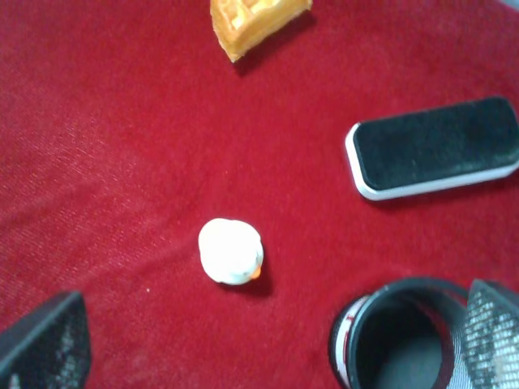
Q: Looking at this photo, what's the depth of the tiny white rubber duck figurine? [cm] Just the number.
A: 34.5
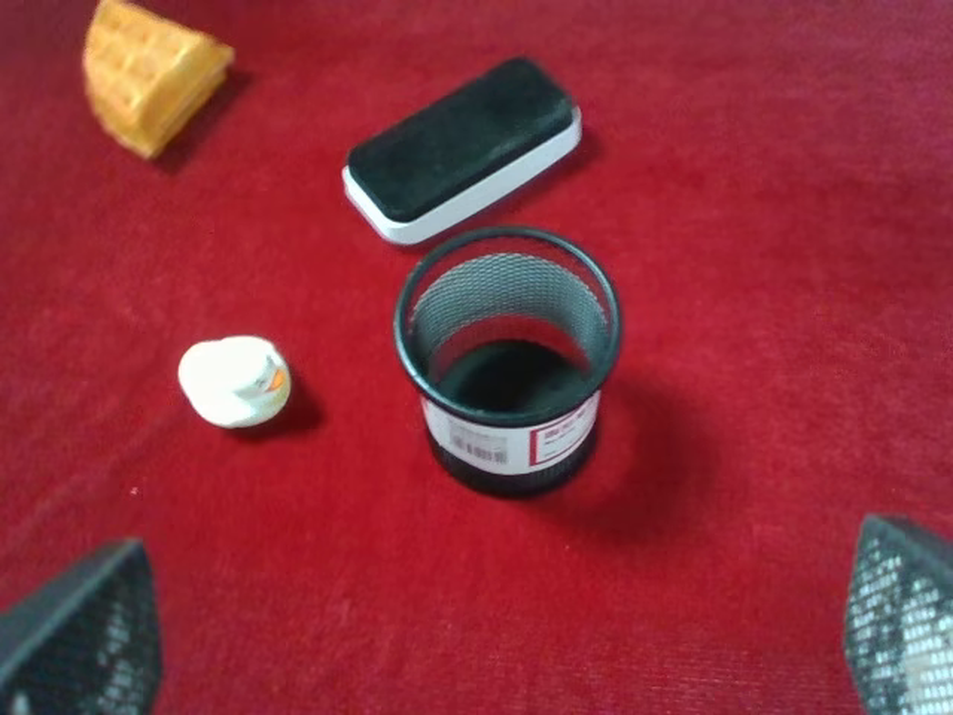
Q: Looking at this photo, what's the depth of the tiny white rubber duck figurine? [cm] Just the number.
A: 40.8
